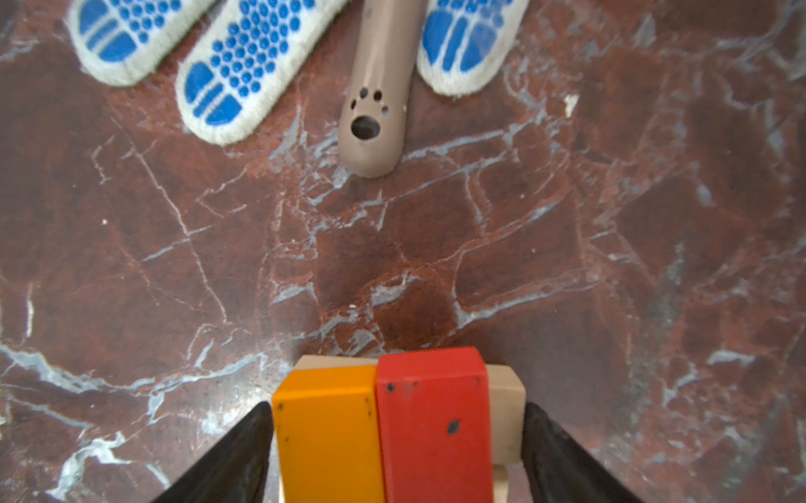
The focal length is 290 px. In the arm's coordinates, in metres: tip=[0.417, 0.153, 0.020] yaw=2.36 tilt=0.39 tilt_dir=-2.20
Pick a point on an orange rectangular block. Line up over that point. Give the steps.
Orange rectangular block: at (323, 402)
Spot straight below the gripper: (389, 416)
Gap right in the image ≈ -0.017 m
Gap up in the image ≈ 0.014 m
Image right, in the arm's axes = (cos(yaw), sin(yaw)) = (cos(2.36), sin(2.36)) = (-0.710, 0.704)
Image up, in the arm's axes = (-sin(yaw), cos(yaw)) = (-0.704, -0.710)
Move = gap right × image right + gap up × image up = -0.017 × (-0.710, 0.704) + 0.014 × (-0.704, -0.710) = (0.002, -0.022) m
New position = tip + move = (0.417, 0.153) + (0.002, -0.022) = (0.419, 0.131) m
Distance to move = √(0.002² + (-0.022)²) = 0.022 m
Lined up before the move (within 0.02 m)? 0.022 ≥ 0.02, so no
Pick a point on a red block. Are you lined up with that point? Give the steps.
Red block: at (432, 385)
Spot straight below the gripper: (389, 416)
Gap right in the image ≈ 0.013 m
Gap up in the image ≈ 0.020 m
Image right, in the arm's axes = (cos(yaw), sin(yaw)) = (cos(2.36), sin(2.36)) = (-0.710, 0.704)
Image up, in the arm's axes = (-sin(yaw), cos(yaw)) = (-0.704, -0.710)
Move = gap right × image right + gap up × image up = 0.013 × (-0.710, 0.704) + 0.020 × (-0.704, -0.710) = (-0.023, -0.005) m
New position = tip + move = (0.417, 0.153) + (-0.023, -0.005) = (0.394, 0.148) m
Distance to move = √((-0.023)² + (-0.005)²) = 0.024 m
Lined up (within 0.02 m)? 0.024 ≥ 0.02, so no
